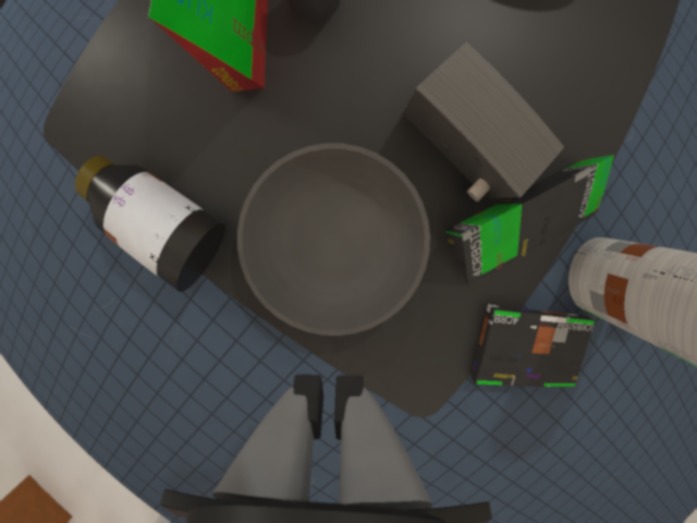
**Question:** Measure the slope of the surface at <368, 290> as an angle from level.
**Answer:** 39°

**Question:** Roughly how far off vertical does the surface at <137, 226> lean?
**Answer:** 86°

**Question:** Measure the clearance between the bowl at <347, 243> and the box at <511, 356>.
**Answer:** 6 centimetres

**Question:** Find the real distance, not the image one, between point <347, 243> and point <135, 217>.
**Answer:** 12 centimetres

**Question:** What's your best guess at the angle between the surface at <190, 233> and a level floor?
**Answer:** 37°

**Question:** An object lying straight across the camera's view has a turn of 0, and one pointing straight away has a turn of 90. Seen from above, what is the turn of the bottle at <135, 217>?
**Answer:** 33°

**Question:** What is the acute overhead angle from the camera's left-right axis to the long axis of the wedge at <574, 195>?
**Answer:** 27°

